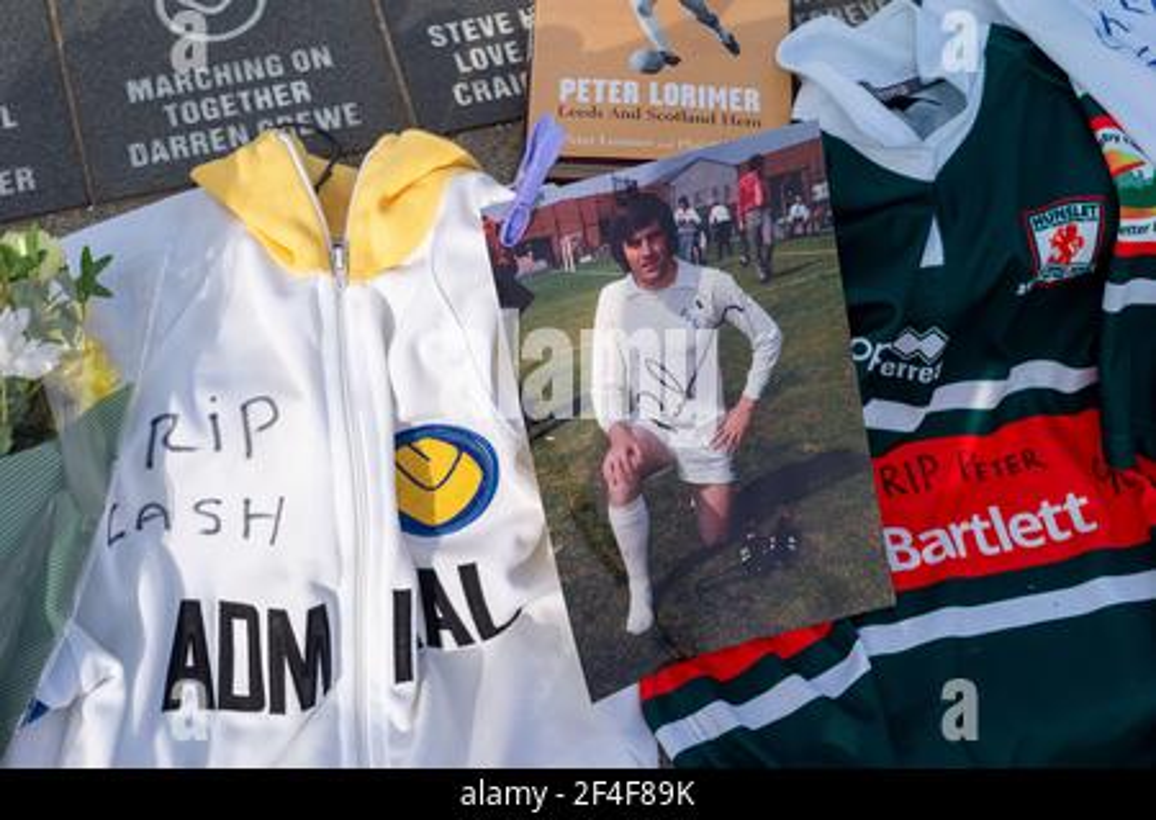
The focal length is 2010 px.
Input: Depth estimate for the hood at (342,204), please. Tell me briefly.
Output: Looking through the camera, the hood at (342,204) is about 1.40 metres away.
